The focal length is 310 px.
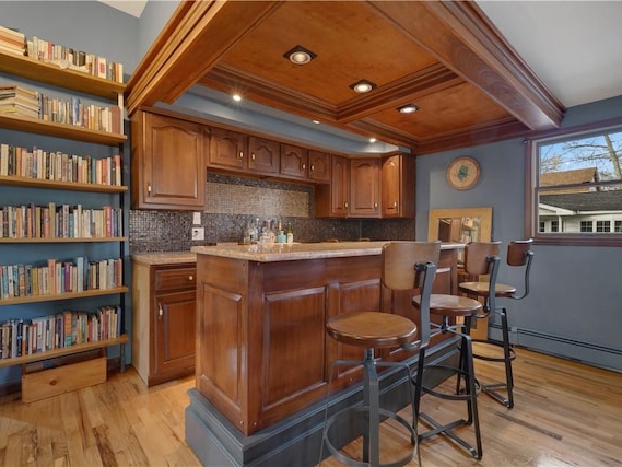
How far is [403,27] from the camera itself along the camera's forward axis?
1.59 m

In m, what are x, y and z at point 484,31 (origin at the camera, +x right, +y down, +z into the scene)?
(1.03, -1.20, 1.80)

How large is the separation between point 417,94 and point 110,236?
108 inches

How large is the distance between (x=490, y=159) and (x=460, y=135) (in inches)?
18.2

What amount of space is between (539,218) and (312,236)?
8.97 ft

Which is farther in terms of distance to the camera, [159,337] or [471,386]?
[159,337]

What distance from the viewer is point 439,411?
2098mm

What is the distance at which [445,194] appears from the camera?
4031 mm

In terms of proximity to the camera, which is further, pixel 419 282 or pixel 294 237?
pixel 294 237

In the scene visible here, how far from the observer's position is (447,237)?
391 cm

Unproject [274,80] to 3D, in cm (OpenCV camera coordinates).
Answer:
(-29, -123, 250)

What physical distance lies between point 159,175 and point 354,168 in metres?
2.63

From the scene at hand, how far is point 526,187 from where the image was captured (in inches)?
130

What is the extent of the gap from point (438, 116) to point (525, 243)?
5.80 feet

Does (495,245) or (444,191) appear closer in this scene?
(495,245)

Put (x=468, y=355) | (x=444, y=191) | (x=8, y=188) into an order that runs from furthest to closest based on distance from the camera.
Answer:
1. (x=444, y=191)
2. (x=8, y=188)
3. (x=468, y=355)

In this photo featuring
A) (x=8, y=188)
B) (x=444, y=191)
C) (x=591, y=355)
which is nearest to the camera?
(x=8, y=188)

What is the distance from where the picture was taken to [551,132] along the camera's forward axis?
314cm

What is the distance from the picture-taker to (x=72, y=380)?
2365mm

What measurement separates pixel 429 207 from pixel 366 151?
1171mm

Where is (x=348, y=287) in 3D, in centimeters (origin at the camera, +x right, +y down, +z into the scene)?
(22, 31, 181)

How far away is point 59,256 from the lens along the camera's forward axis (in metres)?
2.55

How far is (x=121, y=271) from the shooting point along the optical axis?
260 cm
